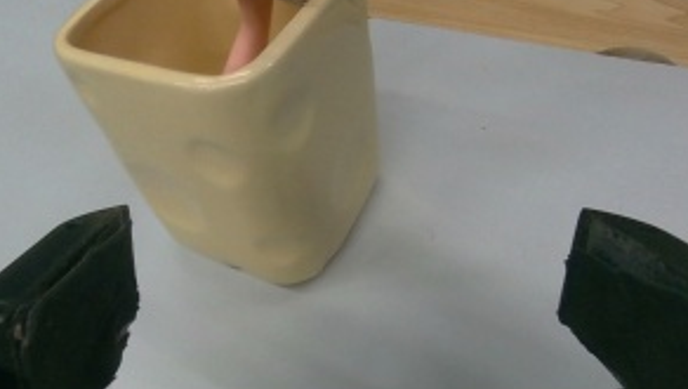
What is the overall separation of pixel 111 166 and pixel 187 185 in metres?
0.133

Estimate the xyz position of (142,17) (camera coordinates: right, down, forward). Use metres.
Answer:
(-0.075, -0.065, 0.184)

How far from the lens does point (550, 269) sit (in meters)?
0.209

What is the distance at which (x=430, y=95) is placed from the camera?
0.923 feet

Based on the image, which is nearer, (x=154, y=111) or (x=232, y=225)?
(x=154, y=111)

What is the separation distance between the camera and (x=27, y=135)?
0.302 m

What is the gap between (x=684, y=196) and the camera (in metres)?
0.224

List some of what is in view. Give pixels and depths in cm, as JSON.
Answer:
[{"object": "spatula handle", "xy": [253, 20], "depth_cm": 16.0}, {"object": "cup", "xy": [239, 126], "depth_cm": 14.0}]

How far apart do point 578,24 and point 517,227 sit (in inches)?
7.12

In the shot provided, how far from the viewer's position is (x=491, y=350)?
0.625ft

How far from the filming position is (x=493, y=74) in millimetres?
286

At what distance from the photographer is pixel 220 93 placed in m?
0.131

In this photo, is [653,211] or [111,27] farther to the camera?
[653,211]

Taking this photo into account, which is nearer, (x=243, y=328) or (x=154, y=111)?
(x=154, y=111)

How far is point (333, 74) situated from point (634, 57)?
0.230 meters

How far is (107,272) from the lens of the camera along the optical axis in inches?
3.02

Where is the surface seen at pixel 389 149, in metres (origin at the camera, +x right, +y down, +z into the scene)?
(0.022, -0.022, 0.259)

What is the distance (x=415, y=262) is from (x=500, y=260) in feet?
0.111
